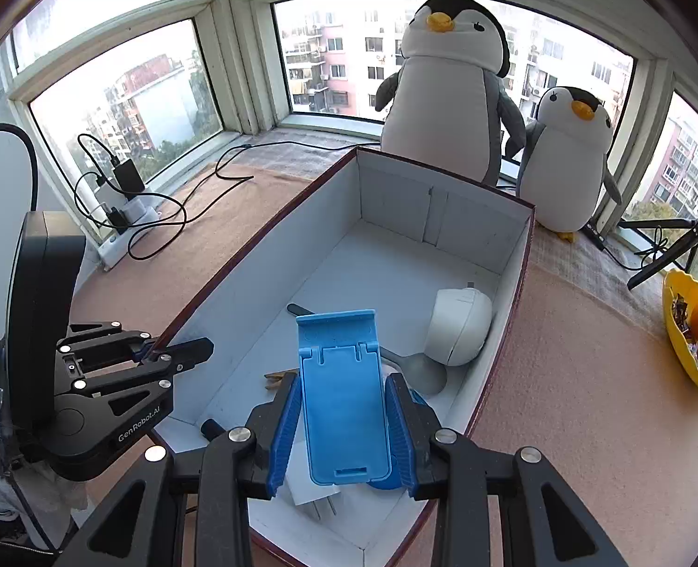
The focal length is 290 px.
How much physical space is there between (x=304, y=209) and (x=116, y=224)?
0.350 meters

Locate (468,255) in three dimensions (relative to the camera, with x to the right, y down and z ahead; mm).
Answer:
(133, -33, 303)

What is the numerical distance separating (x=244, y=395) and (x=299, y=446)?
7.6 centimetres

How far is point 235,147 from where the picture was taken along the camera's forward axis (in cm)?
51.1

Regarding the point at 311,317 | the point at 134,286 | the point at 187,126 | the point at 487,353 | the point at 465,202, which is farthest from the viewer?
the point at 187,126

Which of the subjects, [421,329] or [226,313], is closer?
[226,313]

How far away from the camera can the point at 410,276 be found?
298 millimetres

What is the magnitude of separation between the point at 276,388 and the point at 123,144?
528 mm

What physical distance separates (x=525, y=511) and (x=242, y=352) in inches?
9.77

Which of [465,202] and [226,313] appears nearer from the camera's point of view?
[226,313]

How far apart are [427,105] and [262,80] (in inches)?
15.36

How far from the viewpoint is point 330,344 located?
0.408 ft

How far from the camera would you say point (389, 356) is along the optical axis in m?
0.246

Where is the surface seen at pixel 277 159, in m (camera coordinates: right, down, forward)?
(-0.129, -0.230, 0.483)

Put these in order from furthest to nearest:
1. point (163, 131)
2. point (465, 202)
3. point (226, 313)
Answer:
point (163, 131) → point (465, 202) → point (226, 313)

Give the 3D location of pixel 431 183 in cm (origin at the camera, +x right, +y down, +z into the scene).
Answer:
(8.1, -9.8, 26.2)

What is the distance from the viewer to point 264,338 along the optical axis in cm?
26.4

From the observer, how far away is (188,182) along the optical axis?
0.470m

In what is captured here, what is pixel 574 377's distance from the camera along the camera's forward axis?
0.215 m

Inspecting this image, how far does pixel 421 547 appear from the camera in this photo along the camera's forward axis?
0.476 feet

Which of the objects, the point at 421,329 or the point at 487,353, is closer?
the point at 487,353

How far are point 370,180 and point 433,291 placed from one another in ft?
0.448

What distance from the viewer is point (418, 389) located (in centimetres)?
22.7
